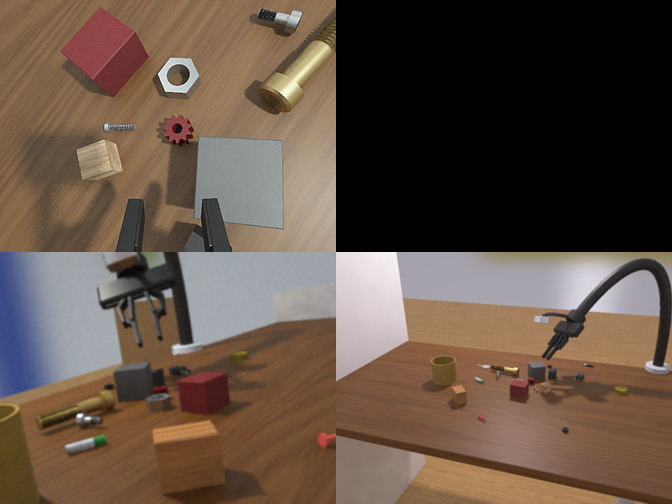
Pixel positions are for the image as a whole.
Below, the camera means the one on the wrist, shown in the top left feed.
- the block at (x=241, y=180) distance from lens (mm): 150
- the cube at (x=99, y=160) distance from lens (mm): 199
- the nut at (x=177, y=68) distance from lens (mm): 223
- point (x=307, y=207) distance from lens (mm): 185
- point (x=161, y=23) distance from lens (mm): 248
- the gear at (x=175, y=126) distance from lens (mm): 209
